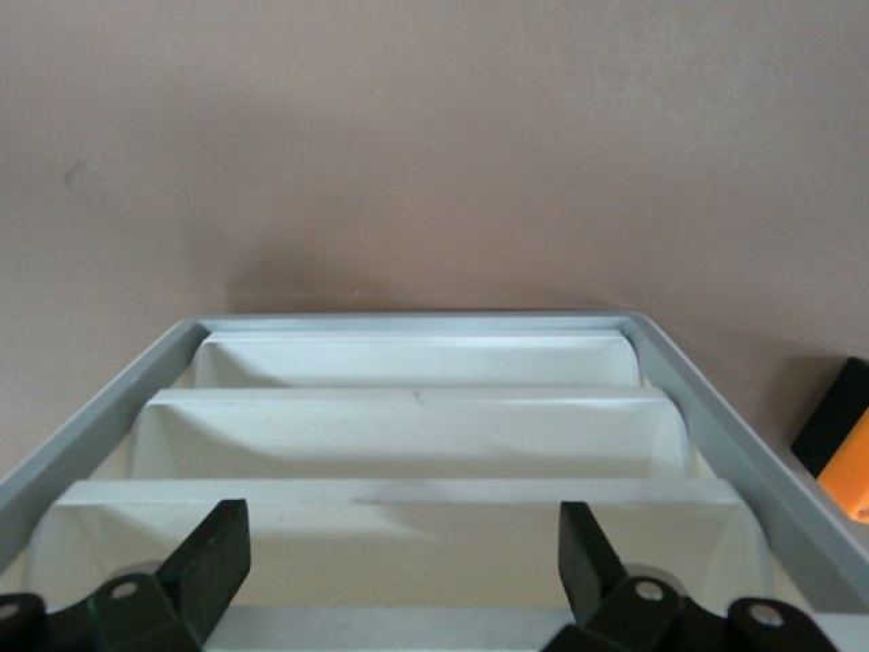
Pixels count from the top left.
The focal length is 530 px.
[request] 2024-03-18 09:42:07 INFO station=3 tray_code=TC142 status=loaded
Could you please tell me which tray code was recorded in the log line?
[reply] The recorded tray code is TC142.
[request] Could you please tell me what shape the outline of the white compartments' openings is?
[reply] They are roughly rectangular, with rounded corners.
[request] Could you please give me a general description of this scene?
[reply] A grey-framed unit with a row of white compartments stands against a plain brownish-pink surface. Two black gripper fingers reach in from the bottom of the view. Part of an orange and black object shows at the right edge.
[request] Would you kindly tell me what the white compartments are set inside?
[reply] A grey frame
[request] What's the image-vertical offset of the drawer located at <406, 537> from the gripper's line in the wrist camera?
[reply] Down: 0.6 inches
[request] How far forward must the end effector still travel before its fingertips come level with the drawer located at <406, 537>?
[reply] Approximately 1.0 inches
